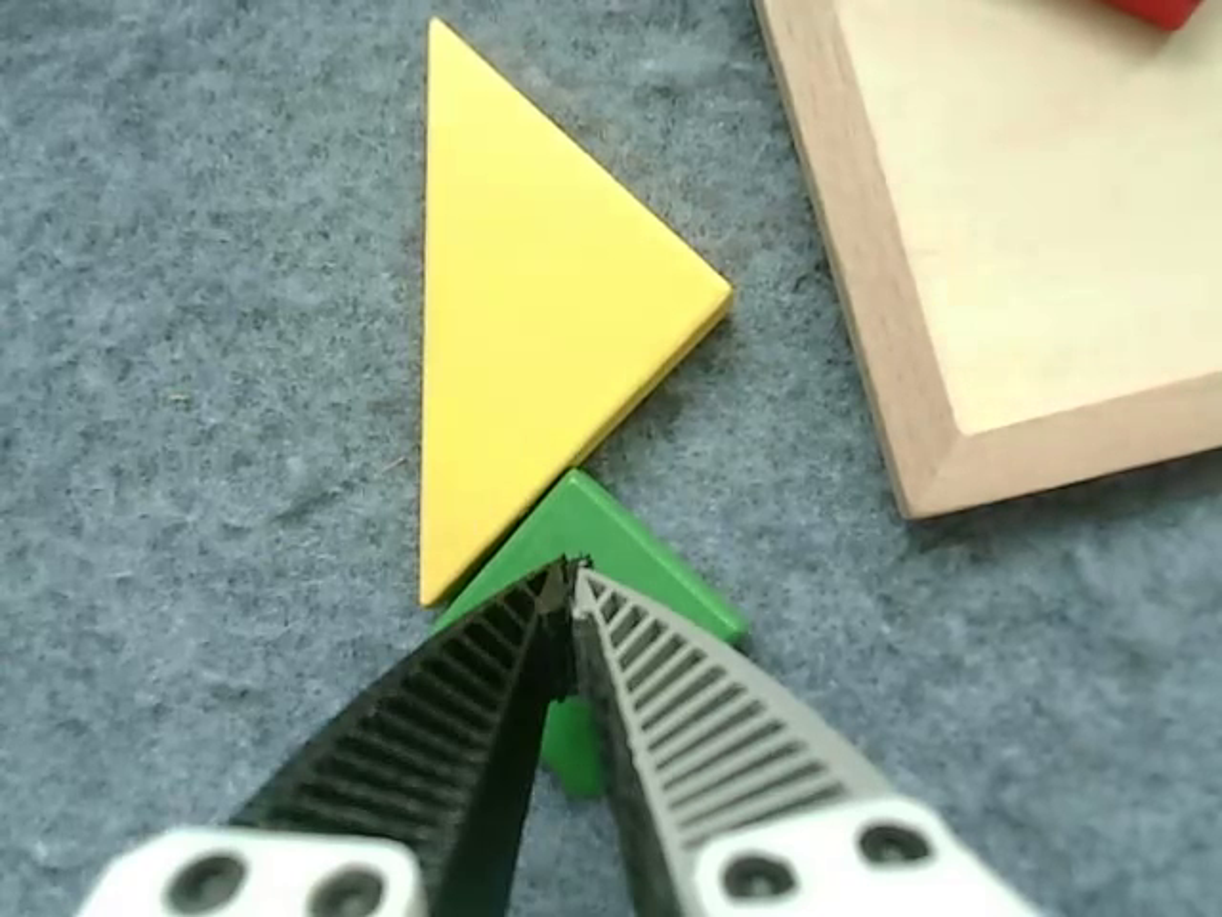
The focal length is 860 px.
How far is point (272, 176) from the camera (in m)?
0.158
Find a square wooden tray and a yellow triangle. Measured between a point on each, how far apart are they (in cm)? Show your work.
Square wooden tray: at (1012, 157), depth: about 13.3 cm
Yellow triangle: at (566, 297), depth: about 13.7 cm
Gap in the image plane: about 7.2 cm
Depth gap = 13.7 - 13.3 = 0.4 cm
Total distance = sqrt(gap in the image plane^2 + depth gap^2) = sqrt(7.2^2 + 0.4^2) = 7.2 cm
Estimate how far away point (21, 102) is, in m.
0.170
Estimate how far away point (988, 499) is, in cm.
12.4
